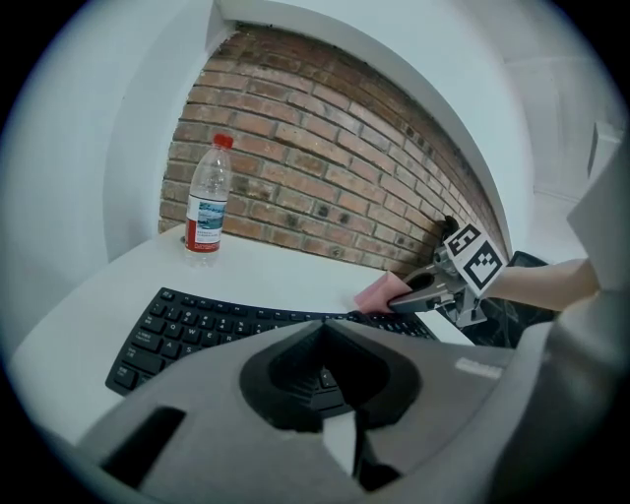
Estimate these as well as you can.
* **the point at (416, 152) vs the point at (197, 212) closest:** point at (197, 212)
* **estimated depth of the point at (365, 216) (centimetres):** 51
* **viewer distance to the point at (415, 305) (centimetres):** 21
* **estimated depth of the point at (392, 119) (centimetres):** 40
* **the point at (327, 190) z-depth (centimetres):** 44
